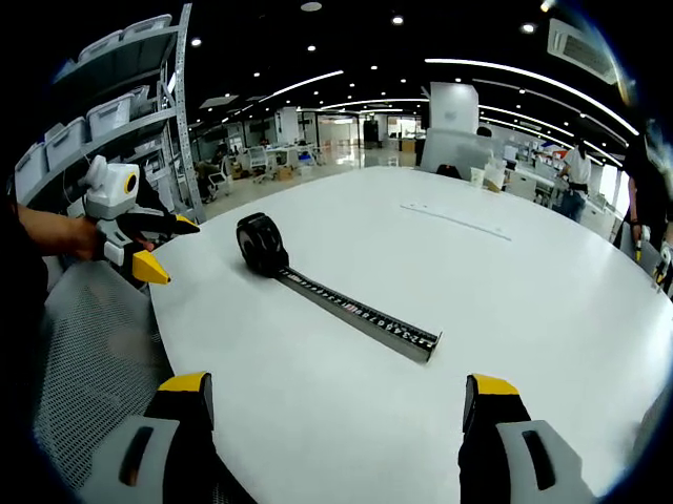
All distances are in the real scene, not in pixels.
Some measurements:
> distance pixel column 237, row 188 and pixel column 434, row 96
4.79 m
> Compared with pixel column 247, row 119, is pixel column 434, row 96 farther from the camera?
no
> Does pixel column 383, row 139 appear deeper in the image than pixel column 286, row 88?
yes
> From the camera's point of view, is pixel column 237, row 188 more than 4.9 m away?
no
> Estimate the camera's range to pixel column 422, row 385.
0.17 m
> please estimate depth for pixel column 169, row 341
0.21 m
